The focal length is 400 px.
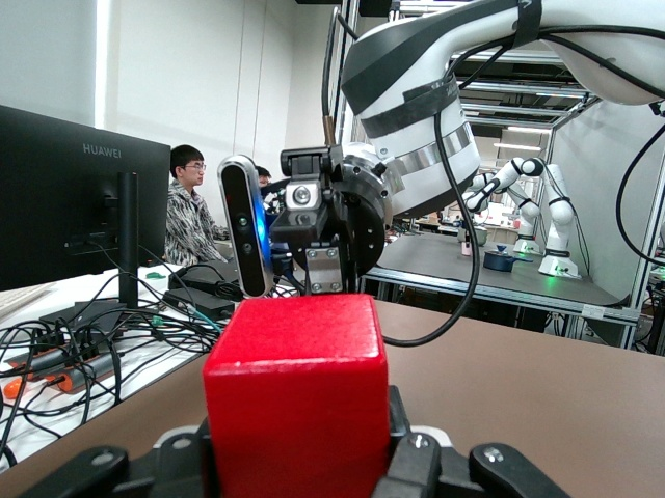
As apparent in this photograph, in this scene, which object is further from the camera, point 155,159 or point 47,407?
point 155,159

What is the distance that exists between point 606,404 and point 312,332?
0.863 metres

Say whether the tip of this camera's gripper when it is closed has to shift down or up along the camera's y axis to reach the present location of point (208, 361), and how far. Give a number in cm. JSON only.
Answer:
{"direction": "up", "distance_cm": 3.3}

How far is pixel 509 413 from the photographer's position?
26.94 inches

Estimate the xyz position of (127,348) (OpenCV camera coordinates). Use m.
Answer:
(-0.399, 0.181, 0.765)

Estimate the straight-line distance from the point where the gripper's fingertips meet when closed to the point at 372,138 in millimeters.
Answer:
262

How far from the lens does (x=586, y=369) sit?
91.6 cm

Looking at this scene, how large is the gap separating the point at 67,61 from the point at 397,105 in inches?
106.73

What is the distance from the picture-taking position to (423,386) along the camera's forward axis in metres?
0.747

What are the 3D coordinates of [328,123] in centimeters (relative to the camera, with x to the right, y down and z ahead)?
(-0.7, -13.3, 41.4)

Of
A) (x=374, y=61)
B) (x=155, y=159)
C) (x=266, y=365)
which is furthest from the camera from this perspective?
(x=155, y=159)

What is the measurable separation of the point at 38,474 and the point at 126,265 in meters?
0.517

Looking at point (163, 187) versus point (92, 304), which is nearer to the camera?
point (92, 304)

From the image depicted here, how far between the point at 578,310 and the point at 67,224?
177.5 cm

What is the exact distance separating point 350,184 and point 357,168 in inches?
0.81

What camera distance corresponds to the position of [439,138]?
33.8 centimetres

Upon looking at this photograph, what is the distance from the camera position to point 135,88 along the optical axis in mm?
2678

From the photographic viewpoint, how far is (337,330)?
12.1 centimetres

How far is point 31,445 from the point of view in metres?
0.484

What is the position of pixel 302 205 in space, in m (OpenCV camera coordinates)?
(-0.023, -0.033, 0.280)

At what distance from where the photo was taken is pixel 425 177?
0.353 m

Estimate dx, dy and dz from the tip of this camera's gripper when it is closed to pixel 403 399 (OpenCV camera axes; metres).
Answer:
(0.127, 0.190, 0.527)

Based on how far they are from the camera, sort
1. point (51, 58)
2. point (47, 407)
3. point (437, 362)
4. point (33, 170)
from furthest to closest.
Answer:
point (51, 58), point (437, 362), point (33, 170), point (47, 407)

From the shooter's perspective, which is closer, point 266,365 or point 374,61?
point 266,365

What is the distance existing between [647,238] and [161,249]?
6.004 feet

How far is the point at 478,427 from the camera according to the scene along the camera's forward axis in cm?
62.9

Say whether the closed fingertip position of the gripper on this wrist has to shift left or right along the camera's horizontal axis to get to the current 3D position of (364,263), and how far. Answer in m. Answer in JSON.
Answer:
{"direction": "right", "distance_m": 0.034}
